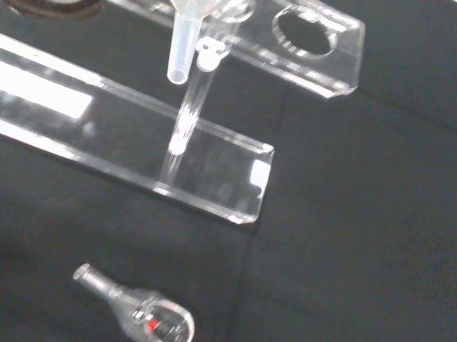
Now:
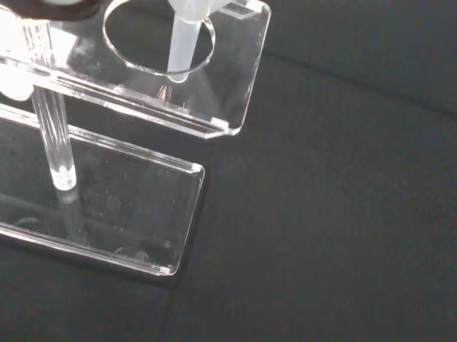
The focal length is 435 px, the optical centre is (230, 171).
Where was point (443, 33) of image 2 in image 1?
[448, 68]
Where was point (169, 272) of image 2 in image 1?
[250, 220]
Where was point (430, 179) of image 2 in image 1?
[441, 175]
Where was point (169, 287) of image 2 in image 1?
[251, 230]
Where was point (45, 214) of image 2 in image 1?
[162, 169]
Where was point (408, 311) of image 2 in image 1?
[425, 267]
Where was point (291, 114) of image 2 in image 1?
[334, 117]
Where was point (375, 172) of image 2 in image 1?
[398, 166]
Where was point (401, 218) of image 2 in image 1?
[419, 201]
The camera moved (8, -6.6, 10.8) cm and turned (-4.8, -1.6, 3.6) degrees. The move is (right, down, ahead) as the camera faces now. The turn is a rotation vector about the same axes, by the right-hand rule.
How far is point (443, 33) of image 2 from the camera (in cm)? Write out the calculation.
Same point in image 1: (448, 68)
Lens distortion: small
Corrected for the turn = (448, 68) rotated by (4.8, 1.6, -3.6) degrees = (461, 12)
Parallax in y = 12 - 33 = -21 px
Pixels from centre = 12 - 171 = -159 px
Depth = (focal length * move down - pixels from centre * move ahead) / parallax = (435 * (-6.6) - (-159) * 10.8) / (-21) = (-2871 - (-1717.2)) / (-21) = -1153.8 / (-21) = 54.9 cm
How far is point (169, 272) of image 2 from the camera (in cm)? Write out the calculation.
Same point in image 1: (250, 220)
Lens distortion: small
Corrected for the turn = (250, 220) rotated by (4.8, 1.6, -3.6) degrees = (264, 182)
Parallax in x = 264 - 169 = 95 px
Pixels from centre = 264 - 230 = 34 px
Depth = (focal length * move right - pixels from centre * move ahead) / parallax = (435 * 8 - 34 * 10.8) / 95 = (3480 - 367.2) / 95 = 3112.8 / 95 = 32.8 cm
